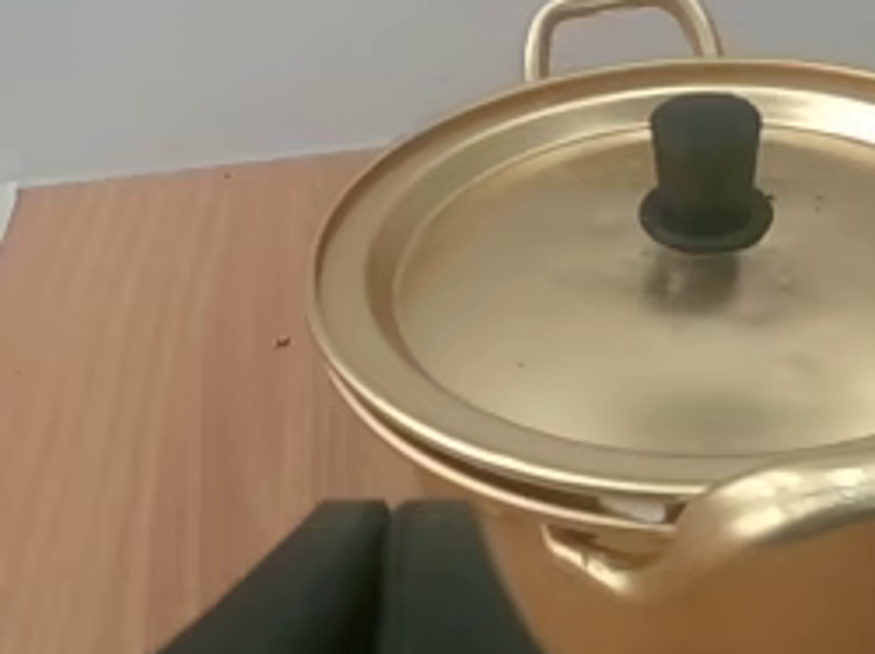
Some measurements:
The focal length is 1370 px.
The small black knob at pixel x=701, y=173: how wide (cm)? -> 2.0 cm
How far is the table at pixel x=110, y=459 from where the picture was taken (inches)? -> 14.0 in
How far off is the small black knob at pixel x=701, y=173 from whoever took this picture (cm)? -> 27.3 cm
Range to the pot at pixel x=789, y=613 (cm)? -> 24.4 cm
